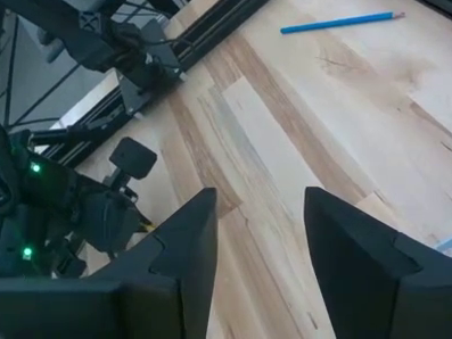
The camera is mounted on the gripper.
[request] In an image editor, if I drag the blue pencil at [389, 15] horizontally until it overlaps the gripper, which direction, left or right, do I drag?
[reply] Left.
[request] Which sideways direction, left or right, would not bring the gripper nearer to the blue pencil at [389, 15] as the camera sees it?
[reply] Left.
